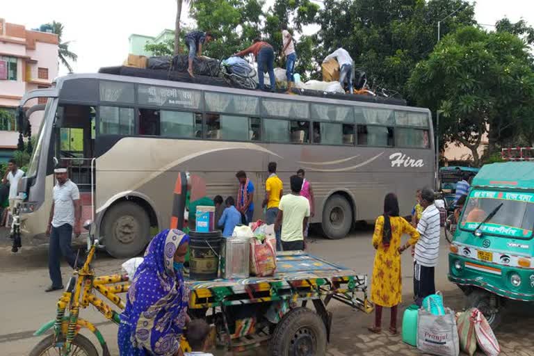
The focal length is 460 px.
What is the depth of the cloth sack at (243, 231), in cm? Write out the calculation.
Edges: (232, 232), (253, 233)
Real size ≈ 17.5 cm
Size in pixels = √((253 − 232)² + (233 − 232)²) = 21 px
Depth = focal length × real size ÷ size in pixels = 460 × 17.5 ÷ 21 = 383.3 cm
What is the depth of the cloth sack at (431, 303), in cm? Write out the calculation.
Edges: (438, 291), (438, 315)
Real size ≈ 23.5 cm
Size in pixels = 315 − 291 = 24 px
Depth = focal length × real size ÷ size in pixels = 460 × 23.5 ÷ 24 = 450.4 cm
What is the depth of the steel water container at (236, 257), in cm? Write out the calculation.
Edges: (236, 237), (235, 278)
Real size ≈ 32.3 cm
Size in pixels = √((236 − 235)² + (278 − 237)²) = 41 px
Depth = focal length × real size ÷ size in pixels = 460 × 32.3 ÷ 41 = 362.4 cm
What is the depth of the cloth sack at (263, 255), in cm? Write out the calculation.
Edges: (265, 238), (266, 276)
Real size ≈ 30.9 cm
Size in pixels = √((266 − 265)² + (276 − 238)²) = 38 px
Depth = focal length × real size ÷ size in pixels = 460 × 30.9 ÷ 38 = 374.1 cm
